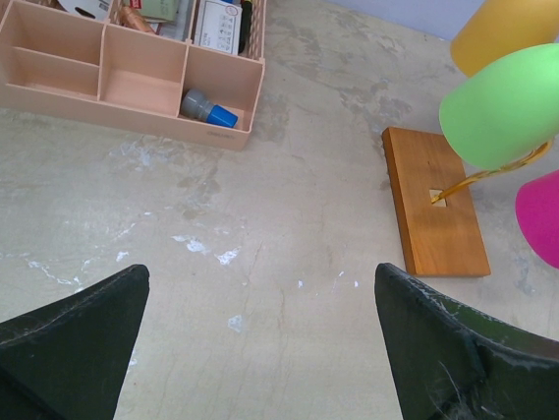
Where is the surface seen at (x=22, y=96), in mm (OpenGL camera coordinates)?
(-259, 114, -381)

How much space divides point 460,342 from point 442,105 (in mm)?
313

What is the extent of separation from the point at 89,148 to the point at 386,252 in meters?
0.369

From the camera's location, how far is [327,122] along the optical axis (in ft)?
1.745

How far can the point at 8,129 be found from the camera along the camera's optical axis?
0.391 meters

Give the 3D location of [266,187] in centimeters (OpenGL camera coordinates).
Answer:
(-1.5, 2.7, -46.3)

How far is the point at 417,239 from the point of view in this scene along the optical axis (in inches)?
18.97

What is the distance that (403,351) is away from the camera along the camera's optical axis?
0.377ft

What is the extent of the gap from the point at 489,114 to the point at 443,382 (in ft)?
0.891

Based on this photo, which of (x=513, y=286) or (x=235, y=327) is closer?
(x=235, y=327)

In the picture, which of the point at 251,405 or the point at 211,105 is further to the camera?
the point at 211,105

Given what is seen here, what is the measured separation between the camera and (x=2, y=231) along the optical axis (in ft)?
1.167

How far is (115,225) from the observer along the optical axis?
0.390m

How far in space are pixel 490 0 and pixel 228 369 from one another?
1.441 ft

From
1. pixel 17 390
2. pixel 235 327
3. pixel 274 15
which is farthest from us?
pixel 274 15

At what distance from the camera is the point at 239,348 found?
385mm

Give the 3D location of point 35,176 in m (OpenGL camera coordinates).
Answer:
(-0.246, 0.034, -0.383)

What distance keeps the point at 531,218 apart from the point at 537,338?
27.7 centimetres

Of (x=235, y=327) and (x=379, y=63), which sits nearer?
(x=235, y=327)

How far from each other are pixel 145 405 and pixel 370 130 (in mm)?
440

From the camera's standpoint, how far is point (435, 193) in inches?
20.48

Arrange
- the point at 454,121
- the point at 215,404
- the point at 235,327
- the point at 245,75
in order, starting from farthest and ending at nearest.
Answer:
1. the point at 245,75
2. the point at 235,327
3. the point at 215,404
4. the point at 454,121

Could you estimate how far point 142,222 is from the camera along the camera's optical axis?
401 mm
